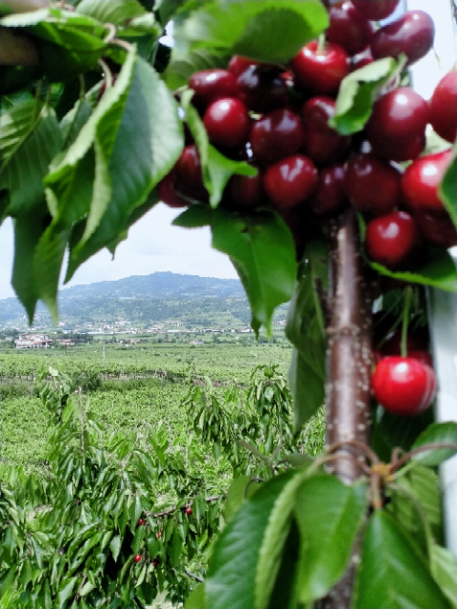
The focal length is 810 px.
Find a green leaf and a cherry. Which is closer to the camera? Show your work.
Green leaf: pixel (327, 532), depth ≈ 27.1 cm
Cherry: pixel (398, 125), depth ≈ 30.4 cm
Comparison: 27.1 < 30.4
Answer: green leaf
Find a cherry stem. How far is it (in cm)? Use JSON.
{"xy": [406, 320], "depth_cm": 32.0}
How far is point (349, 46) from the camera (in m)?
0.324
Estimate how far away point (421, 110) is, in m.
0.307
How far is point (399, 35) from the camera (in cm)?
31.5
